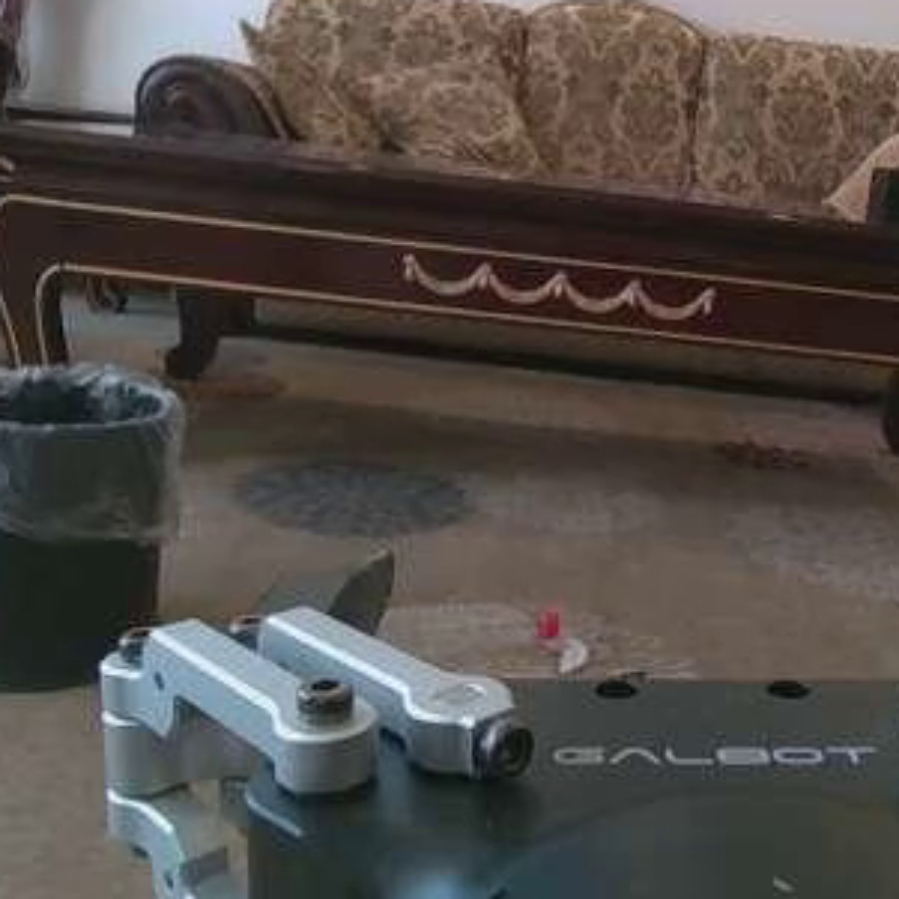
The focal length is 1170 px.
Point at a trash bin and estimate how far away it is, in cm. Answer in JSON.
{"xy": [43, 464], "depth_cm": 105.5}
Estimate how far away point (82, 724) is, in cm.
106.3
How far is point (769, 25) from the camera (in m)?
3.69
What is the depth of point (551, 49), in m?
3.42
